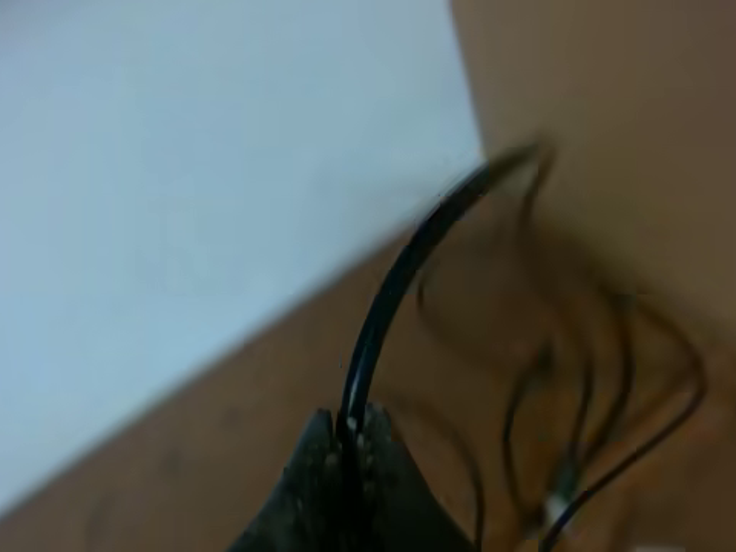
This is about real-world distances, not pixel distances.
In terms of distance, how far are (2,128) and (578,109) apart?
0.425 m

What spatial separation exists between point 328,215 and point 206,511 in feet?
0.995

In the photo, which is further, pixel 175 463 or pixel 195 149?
pixel 175 463

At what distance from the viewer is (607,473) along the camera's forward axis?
37.1 cm

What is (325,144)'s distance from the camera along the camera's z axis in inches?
17.99

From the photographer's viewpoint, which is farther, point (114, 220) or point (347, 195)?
point (347, 195)

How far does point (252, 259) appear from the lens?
0.491m

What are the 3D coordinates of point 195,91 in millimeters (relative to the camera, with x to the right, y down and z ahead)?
(-131, -140, 367)

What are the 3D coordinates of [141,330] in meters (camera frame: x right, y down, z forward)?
(-0.218, 0.052, 0.467)

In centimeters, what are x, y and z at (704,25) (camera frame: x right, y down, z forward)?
(18.9, -14.2, 29.0)

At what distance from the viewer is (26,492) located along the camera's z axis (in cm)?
50.8

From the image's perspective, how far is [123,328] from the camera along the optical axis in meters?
0.456

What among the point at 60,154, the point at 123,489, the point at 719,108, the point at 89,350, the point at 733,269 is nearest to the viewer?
the point at 719,108

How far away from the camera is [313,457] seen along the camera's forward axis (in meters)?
0.078

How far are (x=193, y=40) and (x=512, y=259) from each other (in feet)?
1.126

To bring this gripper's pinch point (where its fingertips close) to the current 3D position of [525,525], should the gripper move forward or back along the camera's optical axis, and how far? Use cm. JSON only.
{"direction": "forward", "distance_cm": 27.1}

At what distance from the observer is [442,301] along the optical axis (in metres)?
0.497

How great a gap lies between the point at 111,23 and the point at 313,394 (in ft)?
1.133

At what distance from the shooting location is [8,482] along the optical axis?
488 mm

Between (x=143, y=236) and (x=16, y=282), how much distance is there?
0.103 metres

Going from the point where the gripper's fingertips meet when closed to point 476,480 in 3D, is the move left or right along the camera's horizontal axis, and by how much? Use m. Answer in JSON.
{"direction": "right", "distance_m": 0.090}

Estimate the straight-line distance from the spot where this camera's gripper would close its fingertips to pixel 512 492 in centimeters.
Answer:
33.4

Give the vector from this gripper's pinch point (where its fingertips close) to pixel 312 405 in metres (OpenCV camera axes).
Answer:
(-0.048, 0.089, 0.378)

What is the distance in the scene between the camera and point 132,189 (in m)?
0.383

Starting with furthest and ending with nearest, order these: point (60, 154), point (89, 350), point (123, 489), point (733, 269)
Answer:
point (123, 489)
point (89, 350)
point (733, 269)
point (60, 154)

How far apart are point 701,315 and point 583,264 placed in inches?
3.93

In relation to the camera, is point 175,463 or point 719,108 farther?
point 175,463
